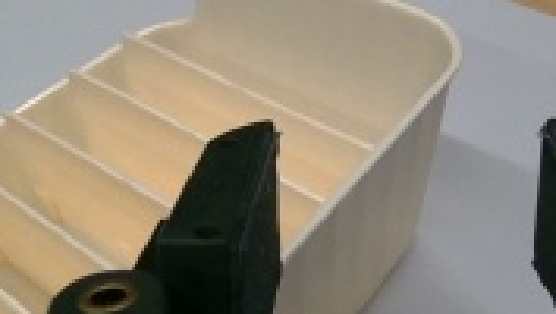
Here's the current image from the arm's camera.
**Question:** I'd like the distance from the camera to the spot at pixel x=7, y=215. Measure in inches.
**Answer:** 9.3 inches

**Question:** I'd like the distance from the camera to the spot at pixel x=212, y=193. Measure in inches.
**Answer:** 3.3 inches

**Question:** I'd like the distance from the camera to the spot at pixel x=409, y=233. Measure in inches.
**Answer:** 9.9 inches

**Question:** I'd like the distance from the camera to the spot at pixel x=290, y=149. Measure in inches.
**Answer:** 9.5 inches

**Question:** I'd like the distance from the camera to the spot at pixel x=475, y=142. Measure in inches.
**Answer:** 12.2 inches

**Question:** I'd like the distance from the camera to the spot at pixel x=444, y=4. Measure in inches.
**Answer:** 15.5 inches

